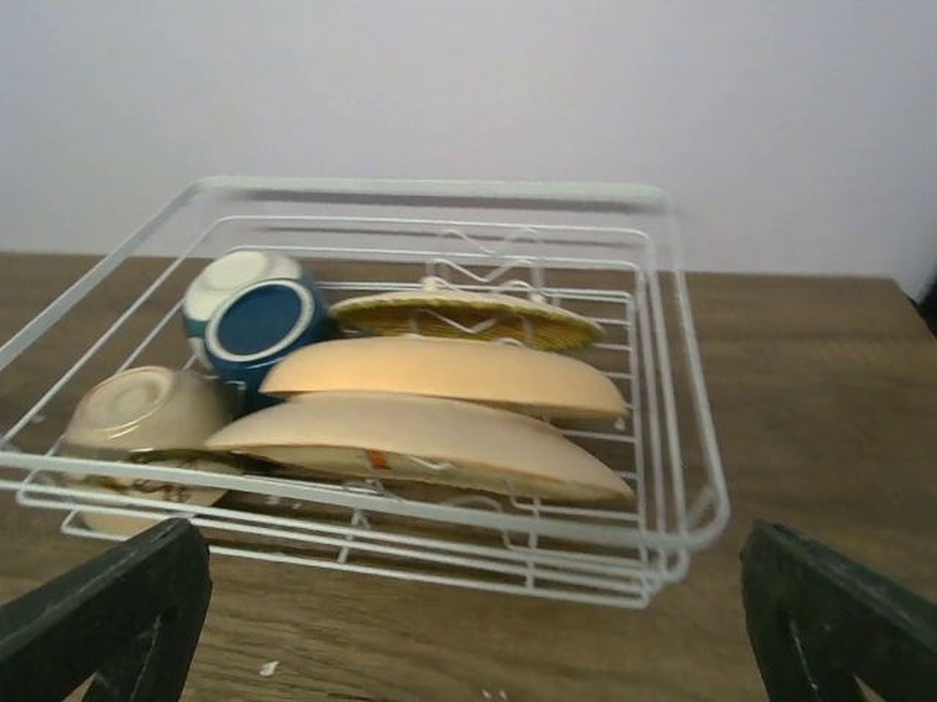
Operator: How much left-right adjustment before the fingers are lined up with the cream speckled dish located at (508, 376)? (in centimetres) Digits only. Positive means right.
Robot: 1.5
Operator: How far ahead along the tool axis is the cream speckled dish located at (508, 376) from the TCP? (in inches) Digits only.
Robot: 5.8
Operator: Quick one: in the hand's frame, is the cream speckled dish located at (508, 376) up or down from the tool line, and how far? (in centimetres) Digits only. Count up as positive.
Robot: -4.3
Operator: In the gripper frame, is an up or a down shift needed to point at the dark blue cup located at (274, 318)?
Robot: down
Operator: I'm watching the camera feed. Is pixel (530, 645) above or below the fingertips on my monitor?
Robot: below
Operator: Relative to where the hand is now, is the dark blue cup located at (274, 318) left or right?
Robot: left
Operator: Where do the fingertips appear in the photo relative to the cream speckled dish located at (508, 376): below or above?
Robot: below
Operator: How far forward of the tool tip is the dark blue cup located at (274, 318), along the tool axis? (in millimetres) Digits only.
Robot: 266
